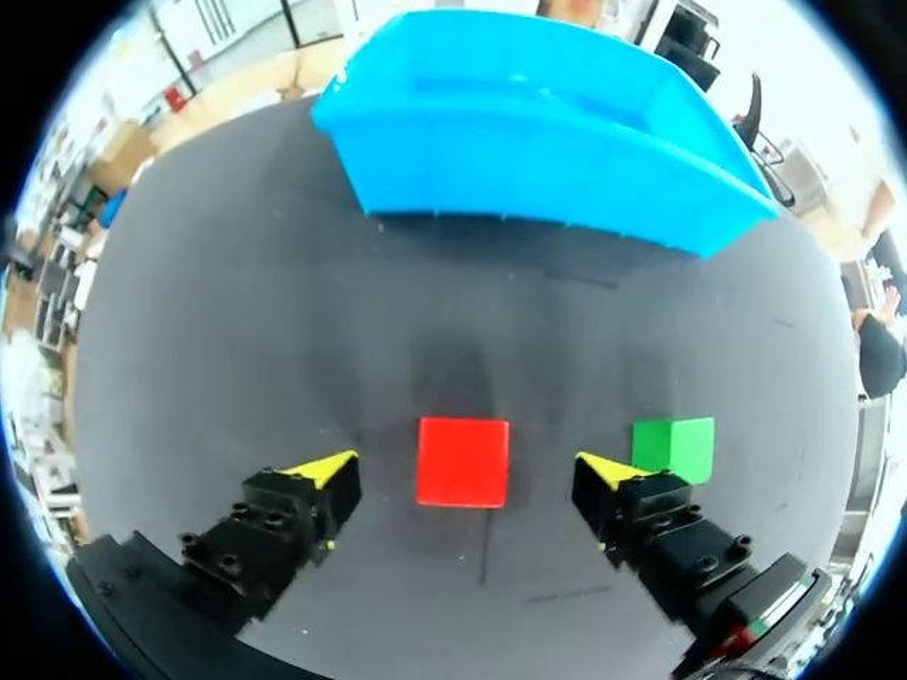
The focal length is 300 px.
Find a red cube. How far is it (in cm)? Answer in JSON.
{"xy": [464, 452], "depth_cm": 9.3}
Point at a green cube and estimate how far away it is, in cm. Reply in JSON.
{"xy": [678, 446], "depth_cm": 9.5}
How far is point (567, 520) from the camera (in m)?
0.114
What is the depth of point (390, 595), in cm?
10.1
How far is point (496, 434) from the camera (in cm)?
9.5
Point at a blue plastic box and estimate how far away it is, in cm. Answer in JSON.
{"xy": [461, 112], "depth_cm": 7.8}
